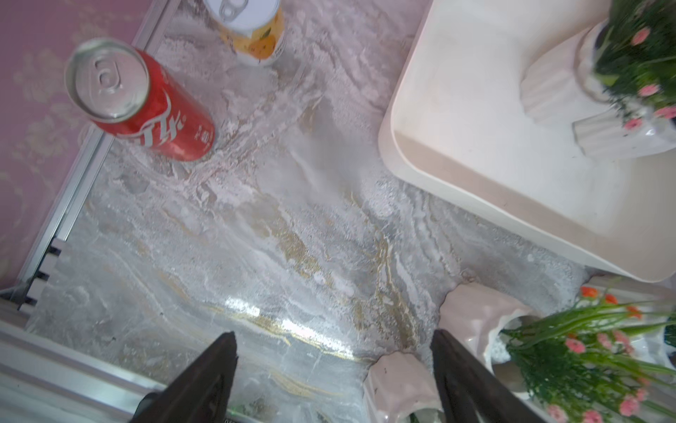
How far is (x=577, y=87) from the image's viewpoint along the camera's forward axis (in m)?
0.261

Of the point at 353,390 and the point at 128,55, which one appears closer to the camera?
the point at 128,55

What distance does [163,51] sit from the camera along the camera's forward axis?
10.91 inches

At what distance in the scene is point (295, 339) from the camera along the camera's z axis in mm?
289

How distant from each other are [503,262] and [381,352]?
19.8cm

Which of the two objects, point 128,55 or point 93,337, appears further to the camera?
point 93,337

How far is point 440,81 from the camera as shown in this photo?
31.0 cm

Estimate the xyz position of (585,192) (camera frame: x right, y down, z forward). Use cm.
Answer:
(35.0, -1.9, 33.1)

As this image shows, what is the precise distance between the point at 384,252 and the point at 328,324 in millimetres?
108

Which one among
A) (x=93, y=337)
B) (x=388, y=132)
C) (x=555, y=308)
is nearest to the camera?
(x=388, y=132)

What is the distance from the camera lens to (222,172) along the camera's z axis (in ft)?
0.926

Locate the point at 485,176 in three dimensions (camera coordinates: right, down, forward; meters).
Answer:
(0.199, -0.039, 0.315)

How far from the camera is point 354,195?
11.78 inches

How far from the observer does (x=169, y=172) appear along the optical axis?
10.87 inches

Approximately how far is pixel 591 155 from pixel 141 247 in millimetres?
591

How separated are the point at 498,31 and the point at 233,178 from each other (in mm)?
392

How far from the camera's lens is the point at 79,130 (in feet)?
0.875
